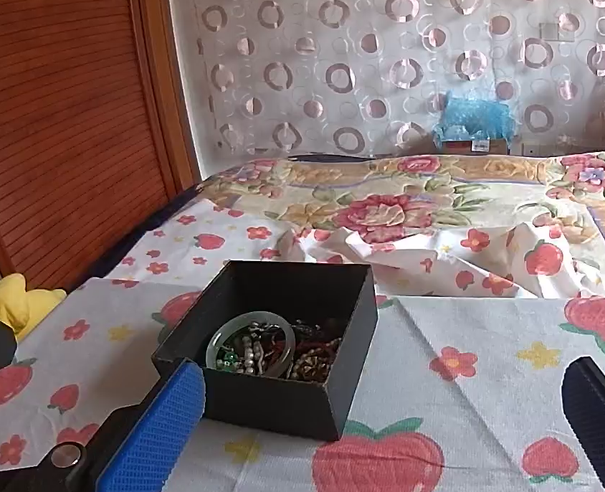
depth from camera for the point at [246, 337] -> 33.6 centimeters
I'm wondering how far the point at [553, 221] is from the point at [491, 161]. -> 38.8 centimeters
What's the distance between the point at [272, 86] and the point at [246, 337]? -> 197.9 centimeters
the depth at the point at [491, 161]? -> 126.6 centimeters
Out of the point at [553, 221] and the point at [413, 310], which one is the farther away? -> the point at [553, 221]
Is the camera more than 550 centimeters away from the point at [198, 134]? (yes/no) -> no
